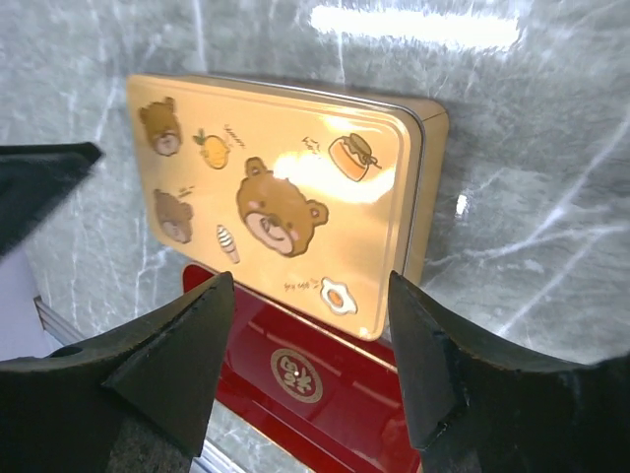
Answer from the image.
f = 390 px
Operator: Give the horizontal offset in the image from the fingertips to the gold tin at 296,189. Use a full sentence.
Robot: Compared with the fingertips, the gold tin at 296,189 sits off to the side by 8 mm left.
